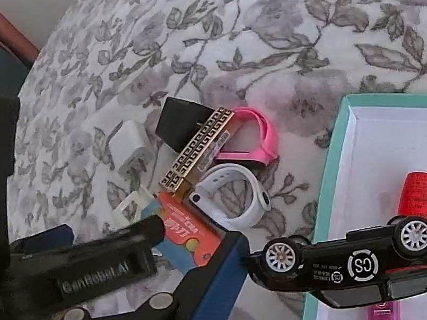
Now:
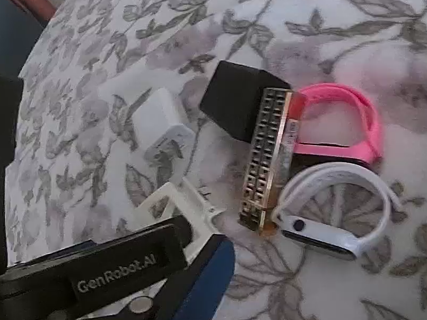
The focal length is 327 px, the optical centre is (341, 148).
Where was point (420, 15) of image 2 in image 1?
[314, 43]
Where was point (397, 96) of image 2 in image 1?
[290, 110]
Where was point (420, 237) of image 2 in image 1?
[306, 213]
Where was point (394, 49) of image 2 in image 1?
[286, 75]
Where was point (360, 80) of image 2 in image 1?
[264, 102]
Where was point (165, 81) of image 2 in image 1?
[133, 114]
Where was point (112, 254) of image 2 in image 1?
on the gripper
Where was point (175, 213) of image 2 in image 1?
[143, 215]
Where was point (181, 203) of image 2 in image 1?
[145, 203]
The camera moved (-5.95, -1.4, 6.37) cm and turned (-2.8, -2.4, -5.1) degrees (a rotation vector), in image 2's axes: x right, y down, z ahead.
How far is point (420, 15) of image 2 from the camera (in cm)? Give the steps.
Same point in image 1: (314, 43)
Lens distortion: too large to triangulate
Estimated depth ≈ 21.1 cm
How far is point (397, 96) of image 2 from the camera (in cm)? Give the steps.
Same point in image 1: (290, 110)
Lens distortion: small
With the camera's turn undone = (290, 110) rotated by (2.8, 2.4, 5.1) degrees = (308, 90)
Parallax in x = 308 − 397 = -89 px
Pixels from centre = 308 − 341 = -33 px
Depth = (focal length × move right − pixels from centre × move ahead) ÷ parallax = (327 × (-5.95) − (-33) × 6.37) ÷ (-89) = (-1945.65 − (-210.21)) ÷ (-89) = -1735.44 ÷ (-89) = 19.5 cm
